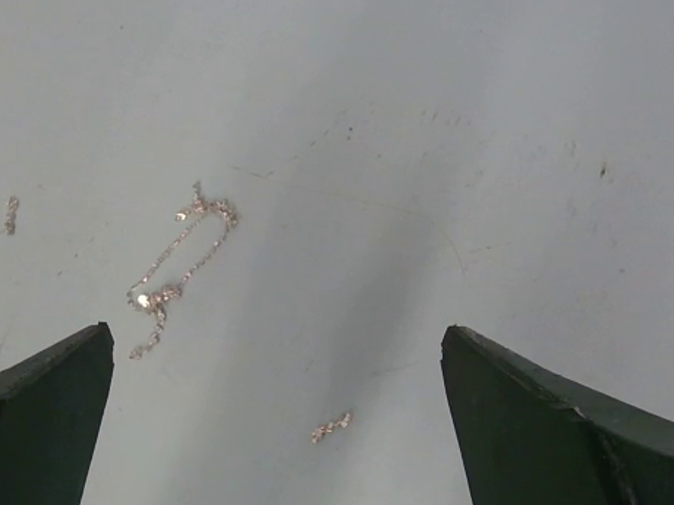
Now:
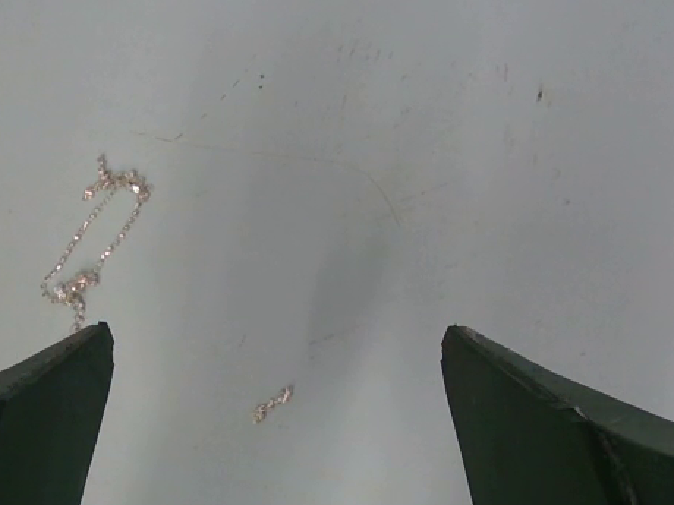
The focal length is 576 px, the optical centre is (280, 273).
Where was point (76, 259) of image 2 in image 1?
[163, 274]
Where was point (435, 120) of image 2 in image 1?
[506, 184]
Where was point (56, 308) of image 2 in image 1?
[139, 315]
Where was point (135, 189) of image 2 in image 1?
[225, 216]
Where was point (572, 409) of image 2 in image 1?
on the gripper
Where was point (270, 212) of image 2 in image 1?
[347, 251]
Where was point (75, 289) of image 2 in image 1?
[159, 300]
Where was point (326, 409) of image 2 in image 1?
[381, 436]
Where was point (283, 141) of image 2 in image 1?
[365, 188]
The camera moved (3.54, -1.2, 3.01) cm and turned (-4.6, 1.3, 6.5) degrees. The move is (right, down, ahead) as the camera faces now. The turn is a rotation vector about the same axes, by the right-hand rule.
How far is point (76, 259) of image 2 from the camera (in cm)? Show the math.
In image 1: (163, 274)
Lens distortion: small
With the camera's turn undone = (163, 274) rotated by (4.6, -1.3, -6.5) degrees = (147, 242)
Parallax in x = 147 - 76 = 71 px
Pixels from centre = 147 - 280 = -133 px
Depth = (focal length × move right - pixels from centre × move ahead) / parallax = (576 × 3.54 - (-133) × 3.01) / 71 = (2039.04 - (-400.33)) / 71 = 2439.37 / 71 = 34.4 cm
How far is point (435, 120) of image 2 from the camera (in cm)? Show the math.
In image 1: (506, 184)
Lens distortion: small
With the camera's turn undone = (506, 184) rotated by (4.6, -1.3, -6.5) degrees = (481, 112)
Parallax in x = 481 - 435 = 46 px
Pixels from centre = 481 - 280 = 201 px
Depth = (focal length × move right - pixels from centre × move ahead) / parallax = (576 × 3.54 - 201 × 3.01) / 46 = (2039.04 - 605.01) / 46 = 1434.03 / 46 = 31.2 cm
